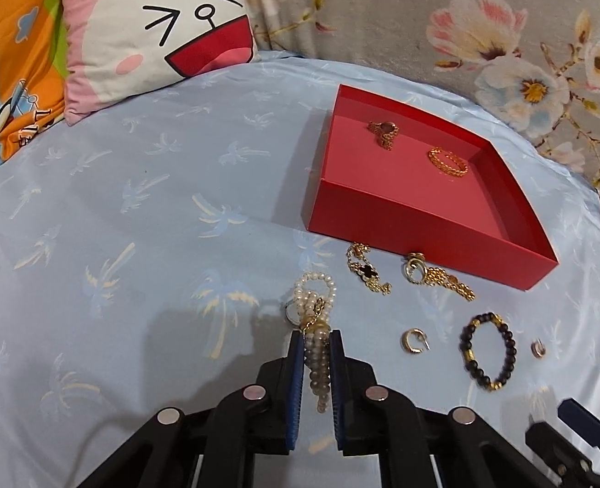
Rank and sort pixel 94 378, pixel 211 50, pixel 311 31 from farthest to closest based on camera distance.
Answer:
1. pixel 311 31
2. pixel 211 50
3. pixel 94 378

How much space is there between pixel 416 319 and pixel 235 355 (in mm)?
125

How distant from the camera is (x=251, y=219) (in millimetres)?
217

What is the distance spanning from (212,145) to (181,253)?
0.140 meters

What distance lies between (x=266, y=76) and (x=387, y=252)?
0.367 metres

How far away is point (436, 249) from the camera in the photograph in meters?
0.207

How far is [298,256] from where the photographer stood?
202 mm

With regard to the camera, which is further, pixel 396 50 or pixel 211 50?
pixel 396 50

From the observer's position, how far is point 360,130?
35.0 cm

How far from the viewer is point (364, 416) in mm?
69

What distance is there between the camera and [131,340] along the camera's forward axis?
0.141 m

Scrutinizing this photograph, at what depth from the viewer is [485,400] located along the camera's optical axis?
0.147 m

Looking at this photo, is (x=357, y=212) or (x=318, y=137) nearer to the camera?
(x=357, y=212)

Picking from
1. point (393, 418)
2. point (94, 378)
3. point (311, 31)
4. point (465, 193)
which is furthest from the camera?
point (311, 31)

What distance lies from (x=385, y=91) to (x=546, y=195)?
0.356 meters

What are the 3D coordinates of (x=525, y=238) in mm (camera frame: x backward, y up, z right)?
(-241, 12, 249)

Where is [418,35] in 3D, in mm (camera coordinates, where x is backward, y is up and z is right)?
(-404, 412, 220)

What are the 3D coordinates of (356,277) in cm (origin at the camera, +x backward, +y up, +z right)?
(-19.9, -2.4, 4.1)

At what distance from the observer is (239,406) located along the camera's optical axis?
0.070 metres

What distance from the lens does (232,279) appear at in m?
0.181

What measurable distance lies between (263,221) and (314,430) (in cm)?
15.1

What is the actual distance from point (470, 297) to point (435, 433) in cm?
18.0

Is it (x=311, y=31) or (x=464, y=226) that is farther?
(x=311, y=31)
